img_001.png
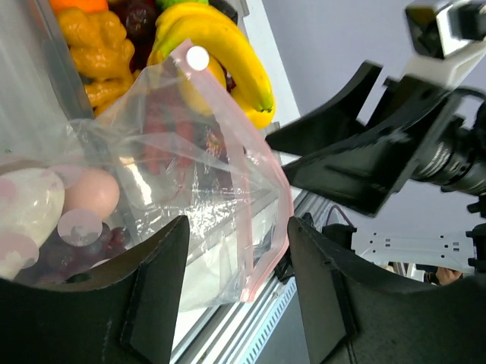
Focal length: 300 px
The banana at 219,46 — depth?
around 14.5 inches
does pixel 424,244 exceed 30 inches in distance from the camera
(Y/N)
N
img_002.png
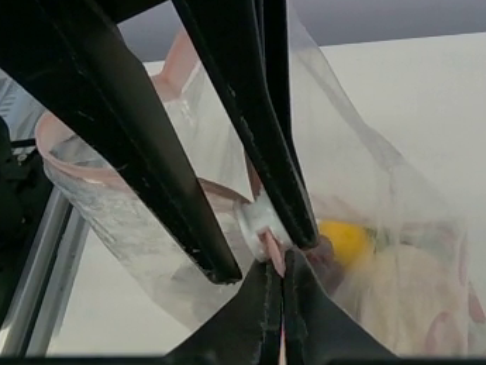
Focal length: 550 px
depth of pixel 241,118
around 4.4 inches
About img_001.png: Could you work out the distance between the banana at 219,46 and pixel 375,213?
around 10.9 inches
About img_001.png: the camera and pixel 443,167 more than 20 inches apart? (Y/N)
N
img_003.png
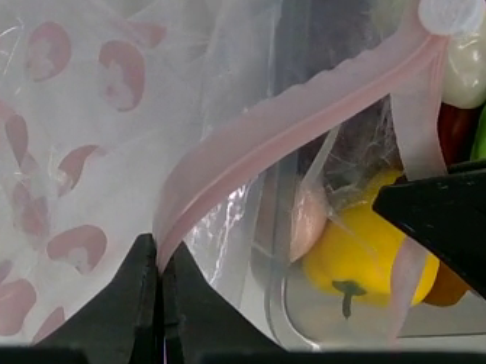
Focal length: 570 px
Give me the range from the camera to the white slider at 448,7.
around 6.3 inches
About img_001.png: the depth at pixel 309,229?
around 4.8 inches
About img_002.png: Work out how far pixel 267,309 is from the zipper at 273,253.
around 1.2 inches
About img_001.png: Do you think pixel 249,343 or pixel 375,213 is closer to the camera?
pixel 375,213
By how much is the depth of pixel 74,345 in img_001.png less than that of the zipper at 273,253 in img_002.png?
3.1 inches
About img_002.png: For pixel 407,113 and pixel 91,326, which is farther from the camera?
pixel 407,113
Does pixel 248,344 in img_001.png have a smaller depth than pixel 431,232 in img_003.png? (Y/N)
N
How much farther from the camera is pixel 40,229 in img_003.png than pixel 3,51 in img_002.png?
9.4 inches
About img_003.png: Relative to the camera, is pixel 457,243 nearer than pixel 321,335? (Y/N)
Y
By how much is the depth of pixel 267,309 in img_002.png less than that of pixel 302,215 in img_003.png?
10.4 inches
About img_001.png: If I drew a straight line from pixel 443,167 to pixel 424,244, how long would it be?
around 12.9 inches
